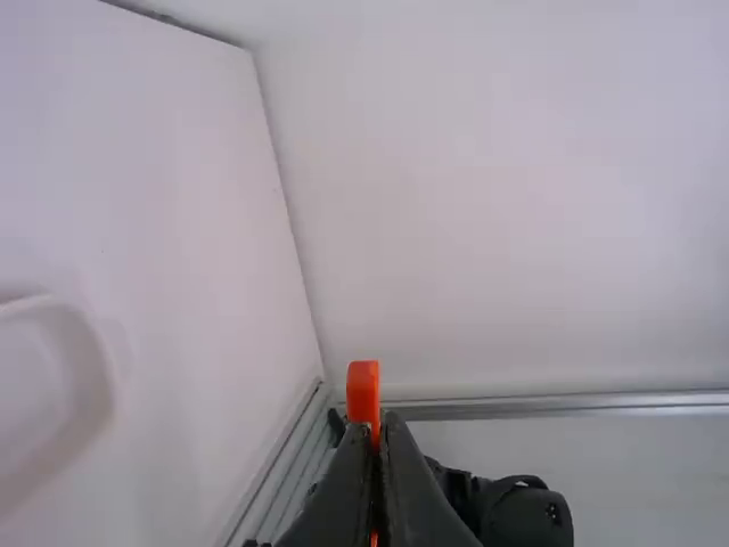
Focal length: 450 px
Find the distance between pixel (115, 378) and the camera. Answer: 41.0 cm or so.
What's the range from the camera to pixel (221, 127)? Answer: Roughly 71.7 cm.
Compare pixel (636, 201) with pixel (431, 290): which one is closer to the camera? Answer: The closer one is pixel (636, 201).
How far is pixel (124, 327) from where the picture was taken? Answer: Somewhere near 47.9 cm.
